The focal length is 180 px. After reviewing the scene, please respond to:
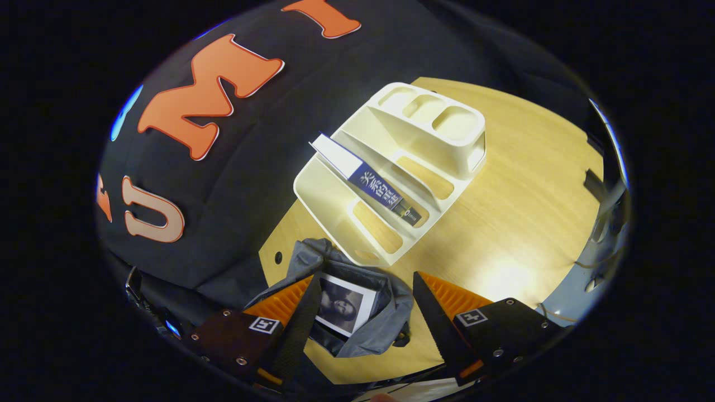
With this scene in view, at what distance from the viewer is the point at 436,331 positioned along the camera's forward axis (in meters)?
0.074

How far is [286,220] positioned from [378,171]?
0.424m

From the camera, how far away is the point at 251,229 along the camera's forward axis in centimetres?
61.7

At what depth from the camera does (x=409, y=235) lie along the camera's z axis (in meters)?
0.378

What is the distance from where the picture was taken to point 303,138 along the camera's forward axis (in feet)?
1.649

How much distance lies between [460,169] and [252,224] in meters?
0.702

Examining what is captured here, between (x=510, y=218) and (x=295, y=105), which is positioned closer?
(x=510, y=218)

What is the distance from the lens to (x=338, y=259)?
42.0 centimetres

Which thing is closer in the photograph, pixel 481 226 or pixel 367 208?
pixel 481 226

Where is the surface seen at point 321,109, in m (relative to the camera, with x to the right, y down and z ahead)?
(-0.112, -0.328, 0.463)

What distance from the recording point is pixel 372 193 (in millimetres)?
235

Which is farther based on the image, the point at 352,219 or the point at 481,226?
the point at 352,219

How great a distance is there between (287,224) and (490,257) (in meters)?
0.656

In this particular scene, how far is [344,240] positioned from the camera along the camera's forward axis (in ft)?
1.122

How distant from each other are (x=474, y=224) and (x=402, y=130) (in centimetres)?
26.6

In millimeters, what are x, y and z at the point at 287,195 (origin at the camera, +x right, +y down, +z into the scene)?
(-262, -41, 630)

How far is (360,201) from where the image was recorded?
480 millimetres

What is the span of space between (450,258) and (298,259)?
382 mm

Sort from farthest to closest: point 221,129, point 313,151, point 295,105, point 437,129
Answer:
point 313,151 → point 295,105 → point 221,129 → point 437,129

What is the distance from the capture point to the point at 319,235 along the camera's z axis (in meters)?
0.526

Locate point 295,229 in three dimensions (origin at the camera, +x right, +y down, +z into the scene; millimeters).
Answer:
(-223, 98, 607)

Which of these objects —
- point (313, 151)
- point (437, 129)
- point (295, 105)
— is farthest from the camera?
point (313, 151)

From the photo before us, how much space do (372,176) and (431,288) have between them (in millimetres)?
154
